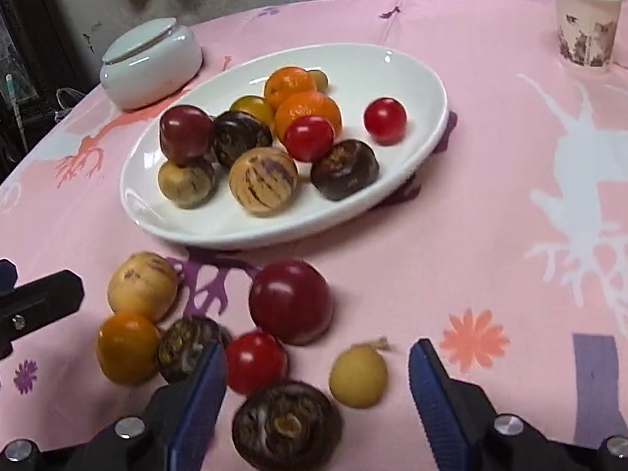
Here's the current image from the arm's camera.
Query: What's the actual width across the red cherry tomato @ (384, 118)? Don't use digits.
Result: one inch
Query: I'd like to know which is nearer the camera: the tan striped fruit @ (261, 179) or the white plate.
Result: the tan striped fruit
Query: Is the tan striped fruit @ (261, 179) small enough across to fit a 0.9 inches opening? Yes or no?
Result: no
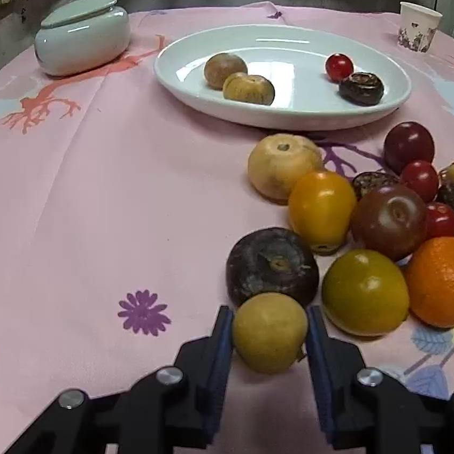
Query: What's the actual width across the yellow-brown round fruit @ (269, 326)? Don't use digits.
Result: one inch
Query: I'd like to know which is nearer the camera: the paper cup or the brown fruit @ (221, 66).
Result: the brown fruit
